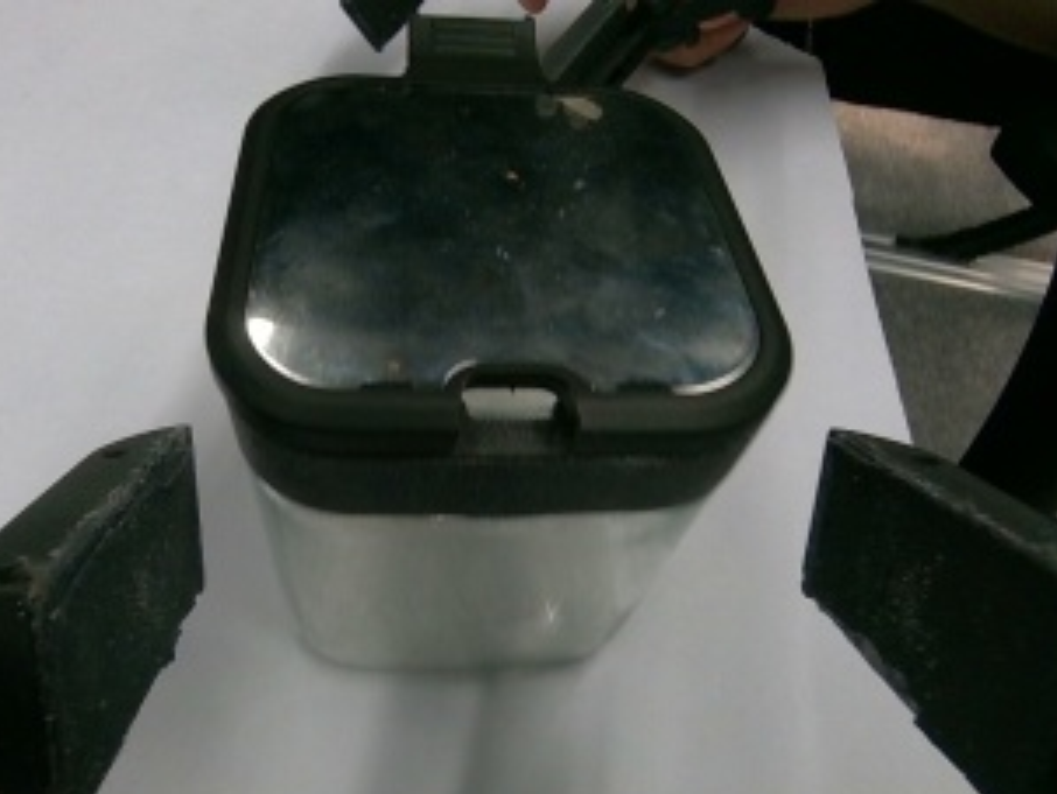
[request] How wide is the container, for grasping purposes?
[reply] Around 6.9 cm.
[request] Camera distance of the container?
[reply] Around 9.3 cm.
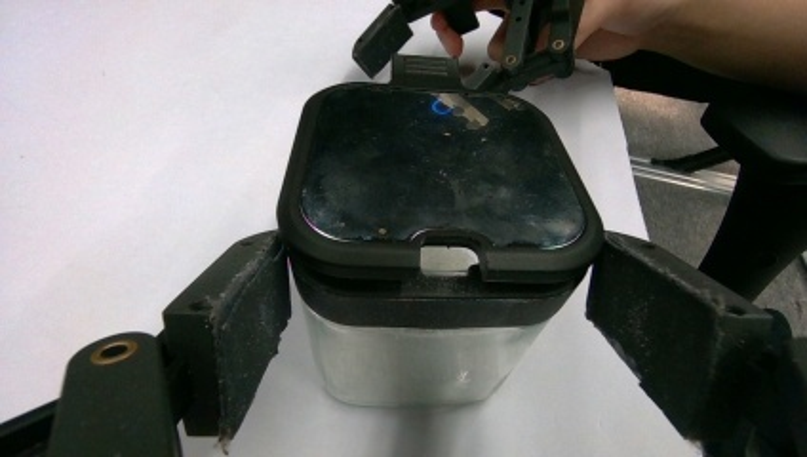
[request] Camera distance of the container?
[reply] Around 8.6 cm.
